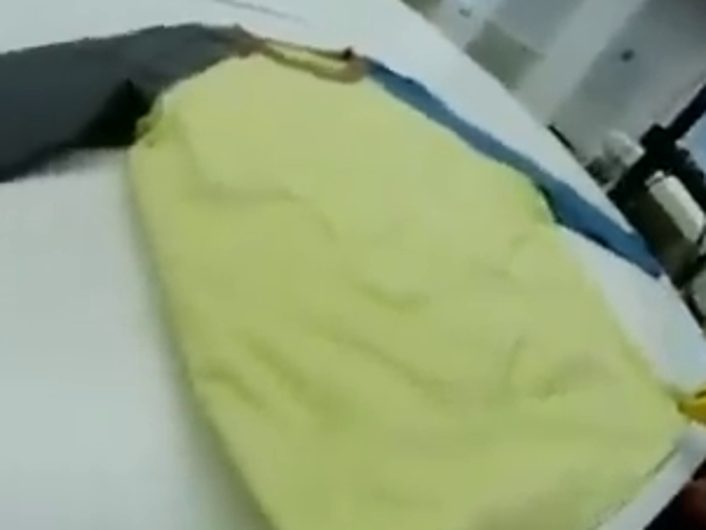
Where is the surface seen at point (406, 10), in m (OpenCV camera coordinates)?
(0.126, -0.551, 0.966)

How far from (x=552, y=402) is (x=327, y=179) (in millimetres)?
170

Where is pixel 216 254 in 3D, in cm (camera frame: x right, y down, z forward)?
(-5.4, -0.5, 19.3)

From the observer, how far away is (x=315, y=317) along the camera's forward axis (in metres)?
0.192

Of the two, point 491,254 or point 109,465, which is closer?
point 109,465

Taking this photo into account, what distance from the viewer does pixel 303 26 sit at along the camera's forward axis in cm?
50.9

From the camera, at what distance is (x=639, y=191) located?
85.1 centimetres

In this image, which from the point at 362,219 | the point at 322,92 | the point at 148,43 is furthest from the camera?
the point at 322,92

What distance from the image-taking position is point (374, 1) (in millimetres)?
863

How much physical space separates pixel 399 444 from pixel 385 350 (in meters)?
0.042

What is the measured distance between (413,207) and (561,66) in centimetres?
424.8

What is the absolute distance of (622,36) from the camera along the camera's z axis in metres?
3.886

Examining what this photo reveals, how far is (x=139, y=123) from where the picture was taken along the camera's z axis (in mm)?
236

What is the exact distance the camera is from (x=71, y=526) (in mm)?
103

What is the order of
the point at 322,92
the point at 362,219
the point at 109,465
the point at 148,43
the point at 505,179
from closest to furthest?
the point at 109,465 → the point at 362,219 → the point at 148,43 → the point at 322,92 → the point at 505,179

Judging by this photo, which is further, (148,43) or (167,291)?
(148,43)

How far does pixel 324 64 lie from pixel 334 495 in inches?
14.64

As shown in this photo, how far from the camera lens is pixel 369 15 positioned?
28.89 inches

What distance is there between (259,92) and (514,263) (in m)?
0.203

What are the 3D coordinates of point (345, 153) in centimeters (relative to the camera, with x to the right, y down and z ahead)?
(-0.3, -7.1, 31.0)

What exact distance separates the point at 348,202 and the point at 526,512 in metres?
0.174

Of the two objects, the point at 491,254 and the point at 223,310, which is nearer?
the point at 223,310

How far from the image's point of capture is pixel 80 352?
0.142 metres
